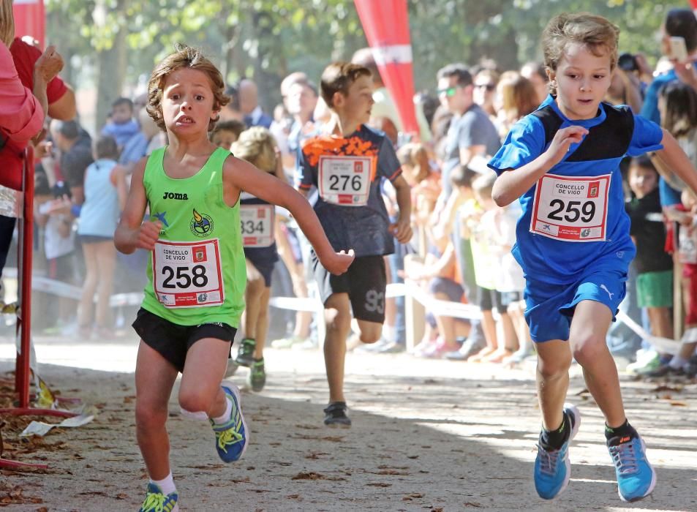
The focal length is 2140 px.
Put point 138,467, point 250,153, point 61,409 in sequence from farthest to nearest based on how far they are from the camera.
point 250,153 > point 61,409 > point 138,467

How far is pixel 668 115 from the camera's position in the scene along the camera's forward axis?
51.1 ft

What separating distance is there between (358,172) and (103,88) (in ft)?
133

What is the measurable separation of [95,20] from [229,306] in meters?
44.0

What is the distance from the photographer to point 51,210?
83.4 ft

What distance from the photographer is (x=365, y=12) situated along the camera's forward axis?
2113cm

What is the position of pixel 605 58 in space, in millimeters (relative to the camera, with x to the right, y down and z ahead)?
(1012, -777, 8430)

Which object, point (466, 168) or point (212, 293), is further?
point (466, 168)

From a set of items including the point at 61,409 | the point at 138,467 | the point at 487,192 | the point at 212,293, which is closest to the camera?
the point at 212,293

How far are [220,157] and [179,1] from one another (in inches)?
1552

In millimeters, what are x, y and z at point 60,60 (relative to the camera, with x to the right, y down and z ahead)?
(-1441, -978, 10688)

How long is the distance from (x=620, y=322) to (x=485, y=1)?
27.4 m

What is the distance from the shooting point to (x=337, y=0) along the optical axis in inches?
1745

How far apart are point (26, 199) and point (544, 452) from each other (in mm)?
3716

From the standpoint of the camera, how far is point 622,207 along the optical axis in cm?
877

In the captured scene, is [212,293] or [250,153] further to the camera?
[250,153]

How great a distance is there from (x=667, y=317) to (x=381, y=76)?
5937mm

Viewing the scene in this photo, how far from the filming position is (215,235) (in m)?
8.37

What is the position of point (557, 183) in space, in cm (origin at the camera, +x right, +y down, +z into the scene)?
(84, -29, 854)

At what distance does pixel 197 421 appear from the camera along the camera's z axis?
12.7 m

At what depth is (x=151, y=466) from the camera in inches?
318

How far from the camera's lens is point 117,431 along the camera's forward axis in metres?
11.9

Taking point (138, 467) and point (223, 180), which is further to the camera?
point (138, 467)
